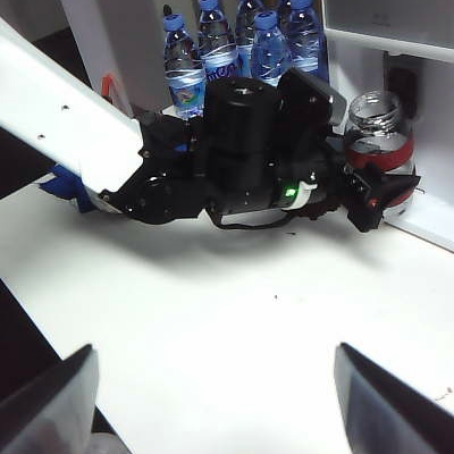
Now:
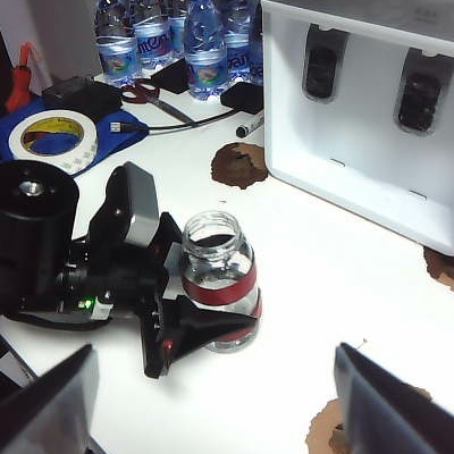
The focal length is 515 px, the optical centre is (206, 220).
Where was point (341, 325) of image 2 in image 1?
[422, 371]
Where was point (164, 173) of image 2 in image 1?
hidden
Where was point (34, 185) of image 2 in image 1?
moved
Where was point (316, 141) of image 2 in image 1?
hidden
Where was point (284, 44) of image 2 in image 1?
[351, 71]
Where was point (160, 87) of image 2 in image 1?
hidden
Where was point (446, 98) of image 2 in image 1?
out of view
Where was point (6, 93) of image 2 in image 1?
hidden
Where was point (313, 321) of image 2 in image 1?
[391, 367]
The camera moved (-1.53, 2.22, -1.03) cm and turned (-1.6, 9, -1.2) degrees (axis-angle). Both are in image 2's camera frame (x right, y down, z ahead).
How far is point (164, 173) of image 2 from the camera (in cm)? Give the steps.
Same point in image 1: hidden, so can't triangulate
Depth by eye ≈ 67.8 cm
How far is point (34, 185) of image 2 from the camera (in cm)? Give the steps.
Same point in image 1: it moved, so can't triangulate
Depth by eye ≈ 35.9 cm
